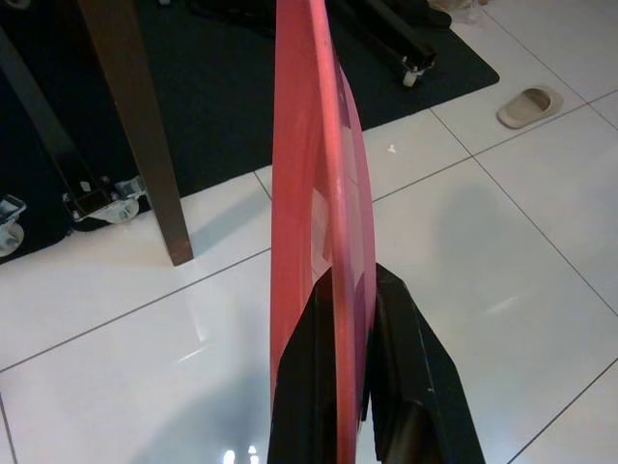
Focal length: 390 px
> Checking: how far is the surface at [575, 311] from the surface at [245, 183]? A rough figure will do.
78 cm
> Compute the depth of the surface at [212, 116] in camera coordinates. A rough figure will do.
93 cm
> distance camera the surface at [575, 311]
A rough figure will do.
84 cm
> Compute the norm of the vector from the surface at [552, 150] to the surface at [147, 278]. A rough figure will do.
109 cm
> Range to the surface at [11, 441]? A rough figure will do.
58 cm
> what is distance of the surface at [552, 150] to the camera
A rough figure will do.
108 cm
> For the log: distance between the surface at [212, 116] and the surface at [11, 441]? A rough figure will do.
72 cm
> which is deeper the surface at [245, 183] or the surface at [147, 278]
The surface at [245, 183]
